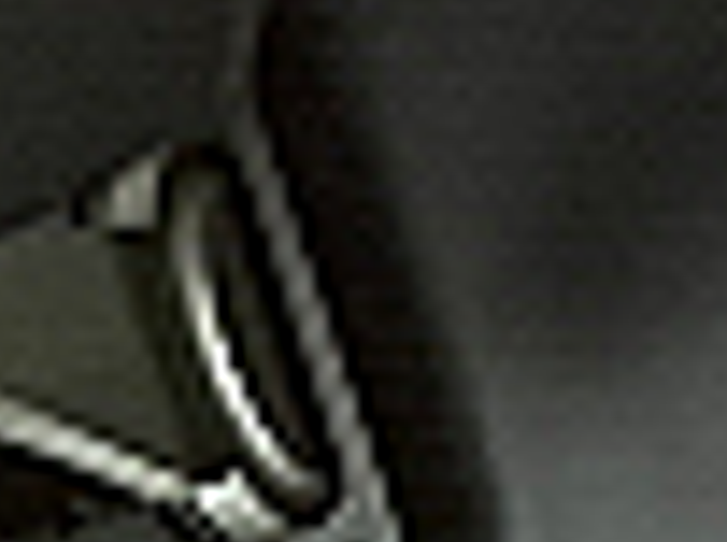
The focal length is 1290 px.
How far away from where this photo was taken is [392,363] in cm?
41.5

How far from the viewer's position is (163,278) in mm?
353

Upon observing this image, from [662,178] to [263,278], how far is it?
0.126 metres

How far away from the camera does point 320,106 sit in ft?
1.424

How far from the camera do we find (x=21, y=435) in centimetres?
30.4

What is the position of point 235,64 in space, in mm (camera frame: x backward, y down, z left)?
(-411, -64, 40)

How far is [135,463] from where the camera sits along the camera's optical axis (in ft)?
1.061

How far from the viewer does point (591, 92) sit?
0.409 metres

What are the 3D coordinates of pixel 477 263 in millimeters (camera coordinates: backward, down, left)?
(-411, -2, -37)

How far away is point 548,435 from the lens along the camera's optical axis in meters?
0.399

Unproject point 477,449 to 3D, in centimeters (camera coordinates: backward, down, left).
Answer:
(-40.5, 5.7, -3.6)

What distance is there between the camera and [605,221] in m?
0.402

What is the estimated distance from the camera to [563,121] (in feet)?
1.347
